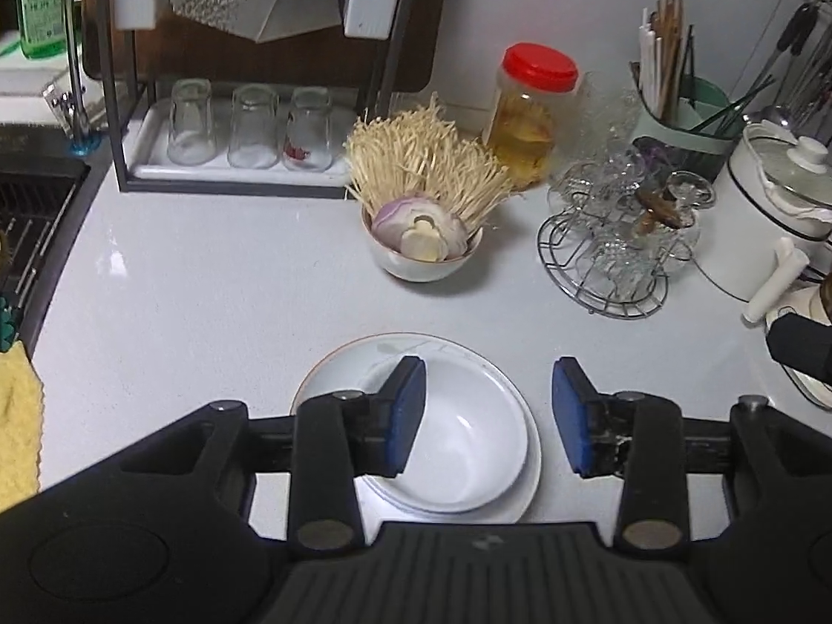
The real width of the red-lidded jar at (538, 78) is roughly 0.09 metres.
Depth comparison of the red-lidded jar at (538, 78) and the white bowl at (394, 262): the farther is the red-lidded jar.
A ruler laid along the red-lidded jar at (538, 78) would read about 0.18 metres.
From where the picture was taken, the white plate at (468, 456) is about 0.43 metres away.
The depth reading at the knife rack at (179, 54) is 0.52 metres.
